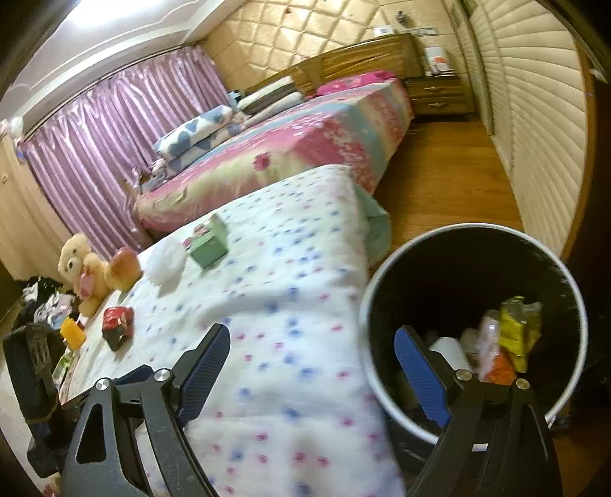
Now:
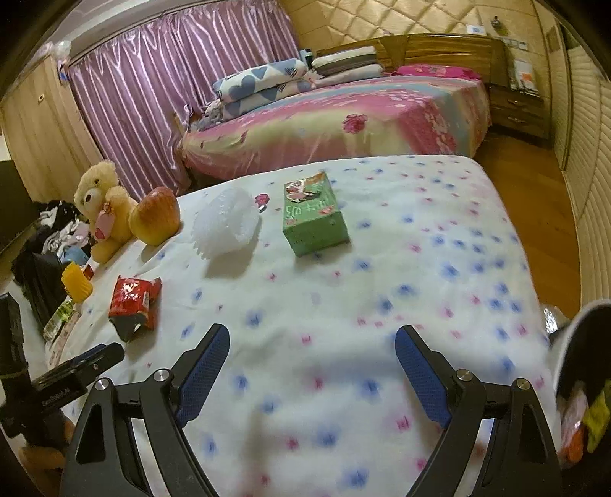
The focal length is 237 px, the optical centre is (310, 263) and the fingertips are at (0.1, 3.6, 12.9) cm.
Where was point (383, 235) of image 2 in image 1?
[246, 242]
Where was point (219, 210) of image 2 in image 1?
[159, 255]
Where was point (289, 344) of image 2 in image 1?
[192, 312]
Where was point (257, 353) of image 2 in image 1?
[180, 323]
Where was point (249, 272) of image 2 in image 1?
[179, 286]
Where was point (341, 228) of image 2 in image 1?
[222, 245]
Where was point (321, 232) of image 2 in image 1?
[210, 250]
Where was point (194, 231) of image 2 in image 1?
[146, 271]
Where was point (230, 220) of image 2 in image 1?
[165, 259]
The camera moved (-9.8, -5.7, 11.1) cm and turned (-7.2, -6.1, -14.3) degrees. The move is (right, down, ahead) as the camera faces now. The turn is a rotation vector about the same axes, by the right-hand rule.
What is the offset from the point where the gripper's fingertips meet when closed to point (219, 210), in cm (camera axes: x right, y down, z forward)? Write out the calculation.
Match in image 1: (159, 255)
Lens distortion: too large to triangulate
Depth: about 22.3 cm
Right of the camera: about -9.3 cm
Down from the camera: about -5.4 cm
Offset = (right, down, depth) - fingertips = (-9.3, -5.4, 22.3) - (0.1, 3.6, 12.9) = (-9.4, -9.0, 9.4) cm
Would closing now pinch that exact spot? no
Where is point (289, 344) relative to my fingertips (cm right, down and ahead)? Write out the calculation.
Match in image 1: (192, 312)
Lens distortion: significant, but it mostly cancels in the depth
With the camera's turn undone = (192, 312) rotated by (7.2, 6.1, 14.3) degrees = (219, 255)
Shift in y = 255 - 344 = -89 px
Pixels from centre = 255 - 263 = -8 px
Depth = (focal length * move down - pixels from centre * move ahead) / shift = (237 * (-5.7) - (-8) * 11.1) / (-89) = (-1350.9 - (-88.8)) / (-89) = -1262.1 / (-89) = 14.2 cm
Right of the camera: about -1.3 cm
Down from the camera: about 5.1 cm
Offset = (right, down, depth) - fingertips = (-1.3, 5.1, 14.2) - (0.1, 3.6, 12.9) = (-1.4, 1.5, 1.3) cm
Would closing now pinch that exact spot? maybe
